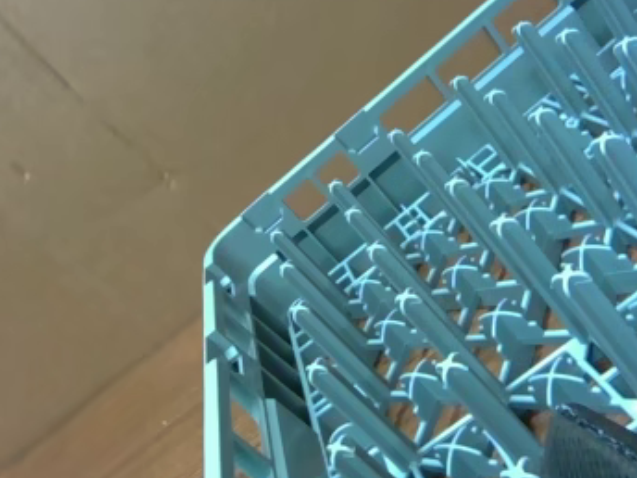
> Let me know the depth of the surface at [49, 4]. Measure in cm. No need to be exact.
approximately 52 centimetres
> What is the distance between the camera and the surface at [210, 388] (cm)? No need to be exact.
approximately 31 centimetres
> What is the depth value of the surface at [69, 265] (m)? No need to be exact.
approximately 0.63 metres
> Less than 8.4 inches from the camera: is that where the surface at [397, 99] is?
no
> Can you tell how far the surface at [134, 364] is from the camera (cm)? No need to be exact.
approximately 69 centimetres
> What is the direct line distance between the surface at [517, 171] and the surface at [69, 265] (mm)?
approximately 464 millimetres
